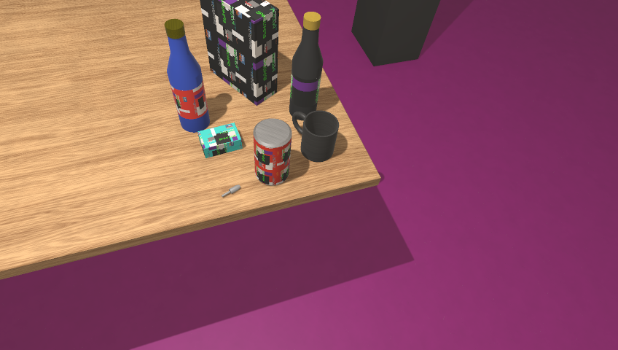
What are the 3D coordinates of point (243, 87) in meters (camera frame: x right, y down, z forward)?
(-0.142, -0.192, 0.855)

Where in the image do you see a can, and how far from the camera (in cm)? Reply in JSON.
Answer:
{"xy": [272, 151], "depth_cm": 65.8}

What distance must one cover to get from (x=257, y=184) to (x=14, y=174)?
44.1 centimetres

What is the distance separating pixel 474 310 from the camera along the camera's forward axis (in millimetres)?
1370

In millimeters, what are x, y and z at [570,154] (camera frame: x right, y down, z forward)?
(1227, -94, 1838)

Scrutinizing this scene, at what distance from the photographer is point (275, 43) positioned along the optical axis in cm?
78.0

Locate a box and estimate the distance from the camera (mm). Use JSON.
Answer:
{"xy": [243, 44], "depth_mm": 759}

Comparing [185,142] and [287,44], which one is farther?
[287,44]

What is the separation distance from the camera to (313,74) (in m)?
0.751

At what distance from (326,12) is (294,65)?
177.1 centimetres

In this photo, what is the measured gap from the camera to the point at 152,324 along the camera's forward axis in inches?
49.29

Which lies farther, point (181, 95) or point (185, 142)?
point (185, 142)

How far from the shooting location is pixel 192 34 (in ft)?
3.243

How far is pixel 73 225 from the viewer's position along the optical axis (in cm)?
66.7

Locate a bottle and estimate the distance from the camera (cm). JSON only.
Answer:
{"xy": [186, 80], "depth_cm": 69.5}

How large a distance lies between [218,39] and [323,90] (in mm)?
258

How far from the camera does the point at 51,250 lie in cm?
63.9

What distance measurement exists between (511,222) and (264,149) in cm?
132.0

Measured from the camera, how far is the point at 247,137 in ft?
2.661

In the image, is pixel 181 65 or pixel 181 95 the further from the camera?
pixel 181 95

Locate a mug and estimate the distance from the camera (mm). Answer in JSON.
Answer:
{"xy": [320, 127], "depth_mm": 801}
